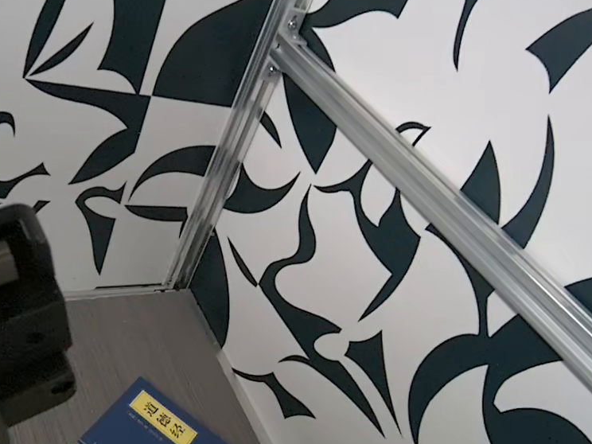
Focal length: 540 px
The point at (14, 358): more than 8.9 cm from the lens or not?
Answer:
Yes
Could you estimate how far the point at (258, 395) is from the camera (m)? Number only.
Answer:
0.79
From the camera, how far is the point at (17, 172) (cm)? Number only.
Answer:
67
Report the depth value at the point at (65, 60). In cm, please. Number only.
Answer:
62
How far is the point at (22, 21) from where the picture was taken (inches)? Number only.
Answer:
22
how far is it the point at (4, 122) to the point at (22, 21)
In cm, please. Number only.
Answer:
12
